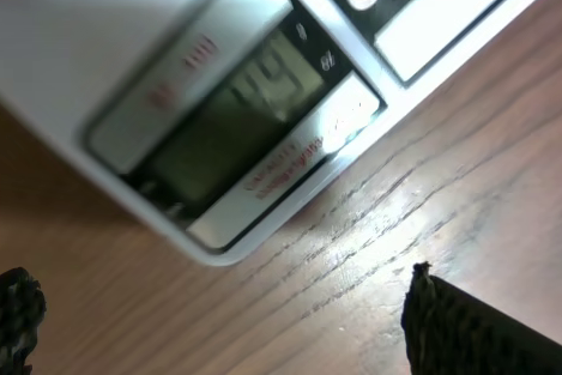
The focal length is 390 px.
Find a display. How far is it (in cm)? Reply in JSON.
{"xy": [260, 101], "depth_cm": 10.7}
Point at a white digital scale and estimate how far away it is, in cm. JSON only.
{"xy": [209, 67], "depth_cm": 10.3}
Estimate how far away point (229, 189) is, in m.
0.114
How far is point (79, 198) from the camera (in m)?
0.134
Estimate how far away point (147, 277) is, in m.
0.141
